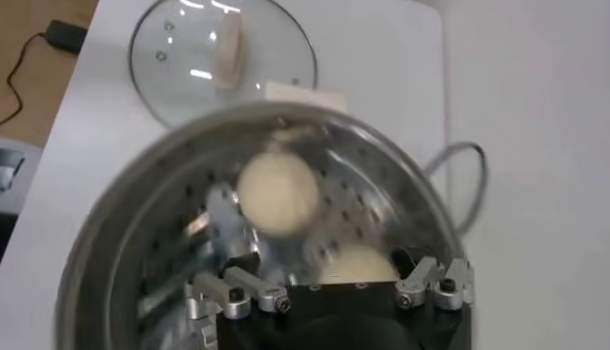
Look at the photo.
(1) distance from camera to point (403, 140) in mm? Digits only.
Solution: 535
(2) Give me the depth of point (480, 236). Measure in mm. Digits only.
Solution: 507
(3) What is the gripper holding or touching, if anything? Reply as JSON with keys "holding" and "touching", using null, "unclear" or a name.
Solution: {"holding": null, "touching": "unclear"}
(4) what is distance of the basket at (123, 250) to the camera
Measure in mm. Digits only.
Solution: 244
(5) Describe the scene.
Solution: A robot gripper is over a round metal steamer with holes in its bottom, which has pale, round bun-like items inside. A clear glass lid with a light-coloured handle lies nearby on a white table. The image is somewhat blurry, and part of a brown floor shows at the upper left.
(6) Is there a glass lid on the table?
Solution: Yes, a round glass lid is lying on the table.
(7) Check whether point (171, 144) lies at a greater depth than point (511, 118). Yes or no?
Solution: No.
